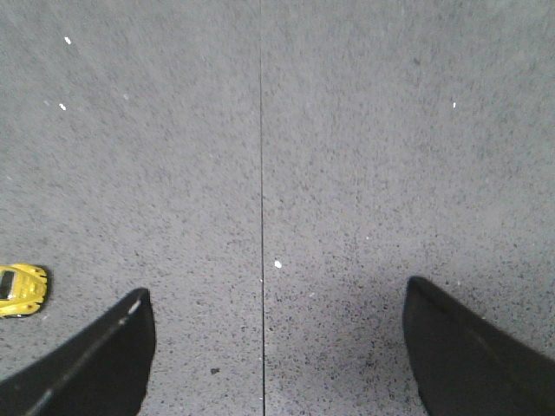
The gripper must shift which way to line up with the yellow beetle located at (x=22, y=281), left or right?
left
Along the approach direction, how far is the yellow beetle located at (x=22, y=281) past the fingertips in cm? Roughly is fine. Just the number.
23
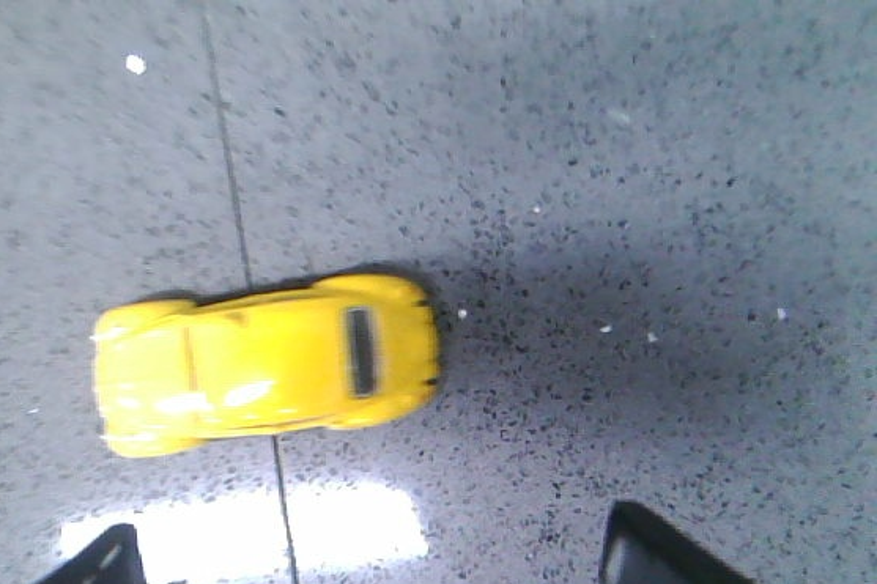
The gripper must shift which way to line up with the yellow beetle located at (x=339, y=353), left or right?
left
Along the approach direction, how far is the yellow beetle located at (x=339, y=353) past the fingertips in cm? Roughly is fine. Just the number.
11
